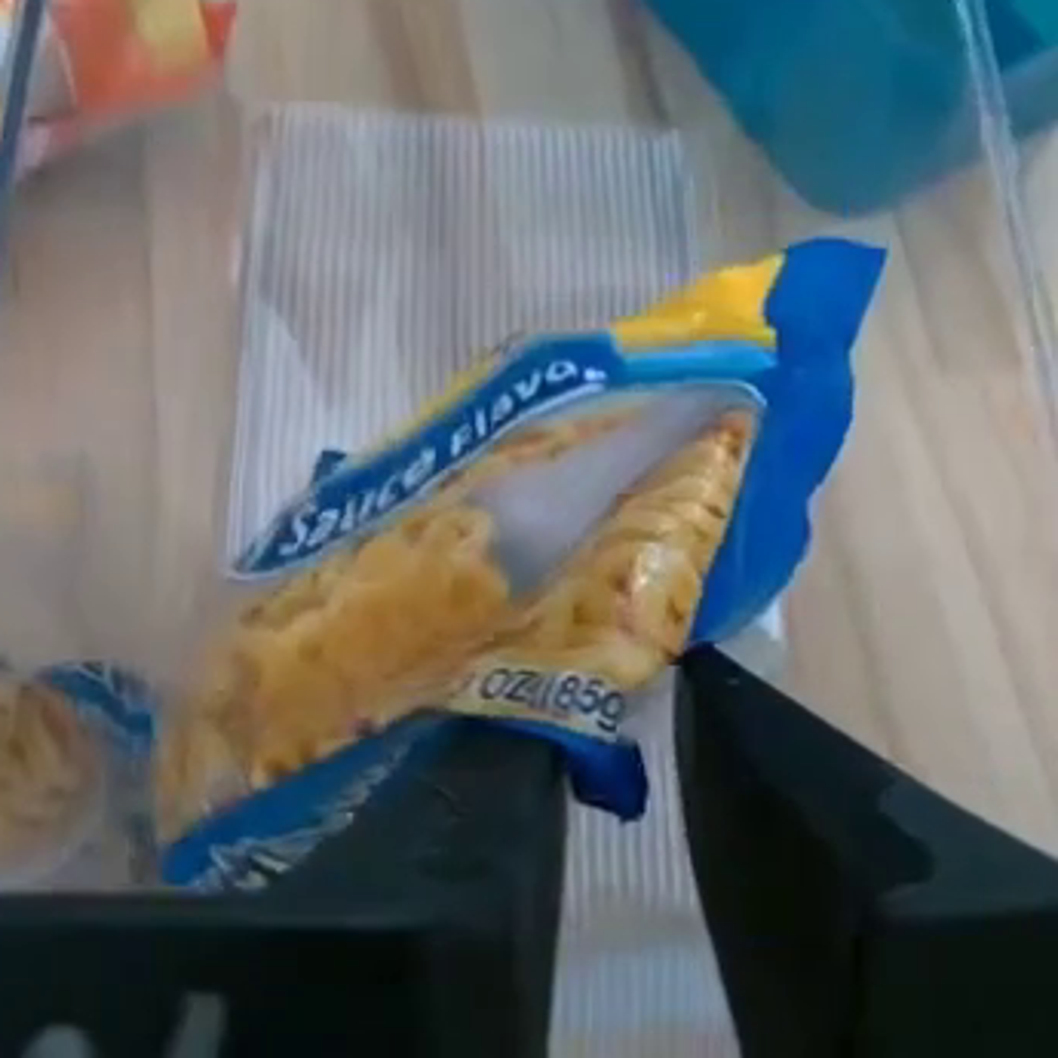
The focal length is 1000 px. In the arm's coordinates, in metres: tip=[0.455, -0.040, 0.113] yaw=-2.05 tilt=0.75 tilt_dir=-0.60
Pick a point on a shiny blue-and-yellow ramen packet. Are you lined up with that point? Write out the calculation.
Shiny blue-and-yellow ramen packet: pixel (479, 581)
Going straight down, the gripper lands at: (631, 679)
Error right in the picture ≈ -0.018 m
Error up in the picture ≈ 0.008 m
Picture right, in the arm's axes = (cos(yaw), sin(yaw)) = (cos(-2.05), sin(-2.05)) = (-0.461, -0.887)
Picture up, in the arm's axes = (-sin(yaw), cos(yaw)) = (0.887, -0.461)
Move = error right × picture right + error up × picture up = -0.018 × (-0.461, -0.887) + 0.008 × (0.887, -0.461) = (0.015, 0.012) m
Goal = tip + move = (0.455, -0.040) + (0.015, 0.012) = (0.470, -0.028) m
Length of the move = √(0.015² + 0.012²) = 0.019 m
Lined up (within 0.02 m)? 0.019 < 0.02, so yes
